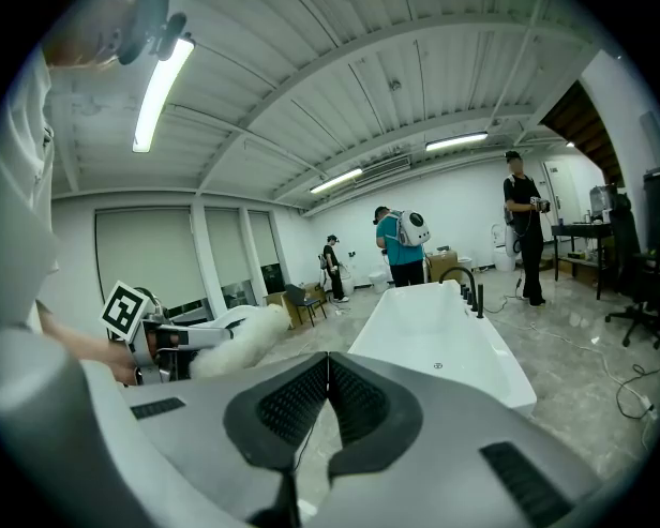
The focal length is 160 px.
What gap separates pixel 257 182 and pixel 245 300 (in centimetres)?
225.5

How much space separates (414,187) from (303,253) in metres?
3.12

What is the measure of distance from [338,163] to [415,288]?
92.50 inches

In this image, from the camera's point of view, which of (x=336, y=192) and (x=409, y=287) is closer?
(x=409, y=287)

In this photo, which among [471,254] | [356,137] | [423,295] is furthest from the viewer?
[471,254]

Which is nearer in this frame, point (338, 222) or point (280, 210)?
point (280, 210)

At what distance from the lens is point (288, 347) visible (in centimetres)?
196.1

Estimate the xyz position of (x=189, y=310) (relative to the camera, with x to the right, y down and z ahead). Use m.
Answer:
(-2.101, 0.660, 1.907)

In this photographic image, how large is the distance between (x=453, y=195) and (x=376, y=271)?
2484mm

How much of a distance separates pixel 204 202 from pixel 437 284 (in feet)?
11.42

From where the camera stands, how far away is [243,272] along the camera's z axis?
2.84 meters

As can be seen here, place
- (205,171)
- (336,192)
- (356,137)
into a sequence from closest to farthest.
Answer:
(205,171), (356,137), (336,192)

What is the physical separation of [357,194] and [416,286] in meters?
2.83

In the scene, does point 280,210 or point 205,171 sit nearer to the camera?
point 205,171

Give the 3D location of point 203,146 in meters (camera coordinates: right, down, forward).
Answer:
(-1.575, -1.492, 1.473)

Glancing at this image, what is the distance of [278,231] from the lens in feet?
11.70

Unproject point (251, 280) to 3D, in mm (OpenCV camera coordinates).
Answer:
(-1536, 304, 2967)

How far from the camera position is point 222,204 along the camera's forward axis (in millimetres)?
2537

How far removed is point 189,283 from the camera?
196.4 centimetres

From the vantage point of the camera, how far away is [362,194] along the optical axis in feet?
12.91

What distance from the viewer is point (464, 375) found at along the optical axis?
0.70m

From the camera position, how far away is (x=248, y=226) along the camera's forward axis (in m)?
2.94

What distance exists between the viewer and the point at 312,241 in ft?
14.90
